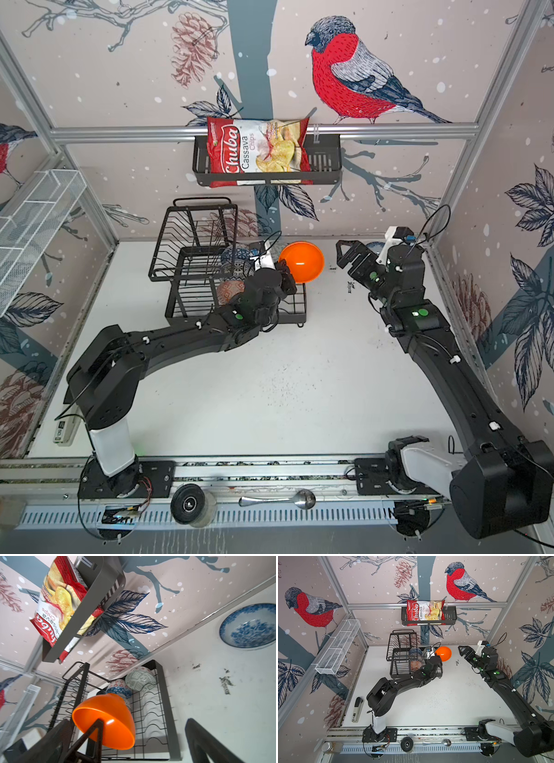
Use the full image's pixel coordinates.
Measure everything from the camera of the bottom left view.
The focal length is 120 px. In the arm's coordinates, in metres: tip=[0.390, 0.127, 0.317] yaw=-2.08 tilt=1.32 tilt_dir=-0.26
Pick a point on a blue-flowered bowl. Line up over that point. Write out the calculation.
Blue-flowered bowl: pixel (255, 628)
Where the gripper would land: (227, 757)
Gap right in the image: about 0.191 m
Gap up in the image: about 0.238 m
Image right, in the arm's axes = (cos(yaw), sin(yaw)) = (cos(-2.08), sin(-2.08)) = (-0.487, -0.873)
Image up, in the arm's axes = (-sin(yaw), cos(yaw)) = (0.873, -0.487)
Move = gap right * image right + gap up * image up = 0.191 * (-0.487, -0.873) + 0.238 * (0.873, -0.487) = (0.115, -0.283) m
Target = tip + move = (0.390, 0.127) + (0.115, -0.283) = (0.505, -0.156) m
Length of the move = sqrt(0.115^2 + (-0.283)^2) = 0.305 m
Lined up already (within 0.02 m)? 0.305 >= 0.02, so no
